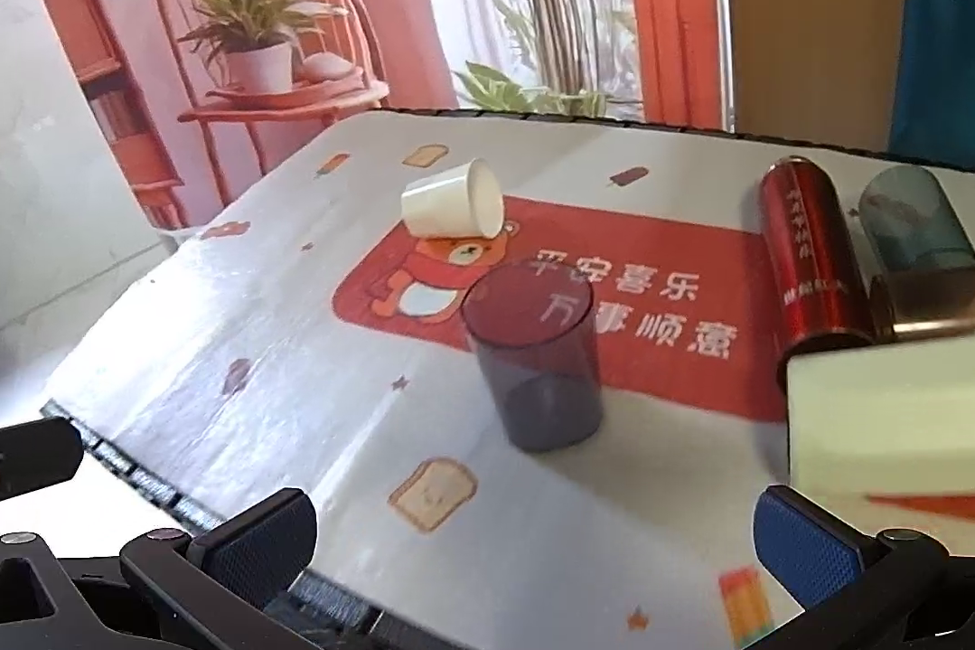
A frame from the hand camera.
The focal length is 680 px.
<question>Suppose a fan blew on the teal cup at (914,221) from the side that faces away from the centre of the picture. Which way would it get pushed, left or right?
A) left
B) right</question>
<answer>A</answer>
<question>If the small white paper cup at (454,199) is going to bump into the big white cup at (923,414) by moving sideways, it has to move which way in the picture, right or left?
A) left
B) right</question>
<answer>B</answer>
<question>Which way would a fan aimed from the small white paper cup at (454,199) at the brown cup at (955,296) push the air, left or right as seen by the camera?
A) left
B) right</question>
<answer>B</answer>
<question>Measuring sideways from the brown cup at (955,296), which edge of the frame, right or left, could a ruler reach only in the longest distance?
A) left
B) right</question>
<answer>A</answer>
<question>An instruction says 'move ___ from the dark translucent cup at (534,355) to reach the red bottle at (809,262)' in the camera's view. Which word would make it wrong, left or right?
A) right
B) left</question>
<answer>B</answer>
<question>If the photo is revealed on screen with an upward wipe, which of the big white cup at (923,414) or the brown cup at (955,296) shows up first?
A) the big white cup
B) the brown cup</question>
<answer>A</answer>
